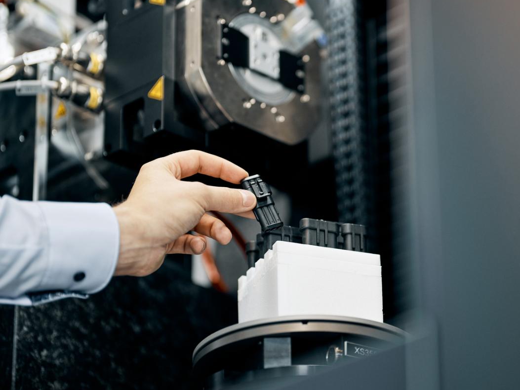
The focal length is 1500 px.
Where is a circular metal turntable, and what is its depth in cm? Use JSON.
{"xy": [287, 348], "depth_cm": 144.3}
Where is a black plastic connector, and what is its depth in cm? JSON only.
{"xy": [262, 203], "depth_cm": 158.9}
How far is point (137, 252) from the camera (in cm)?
153.0
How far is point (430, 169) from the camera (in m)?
1.329
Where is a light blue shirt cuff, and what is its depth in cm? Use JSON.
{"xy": [79, 246], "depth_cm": 149.5}
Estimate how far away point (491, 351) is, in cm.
128.2
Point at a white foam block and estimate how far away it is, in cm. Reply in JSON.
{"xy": [311, 283], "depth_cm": 149.4}
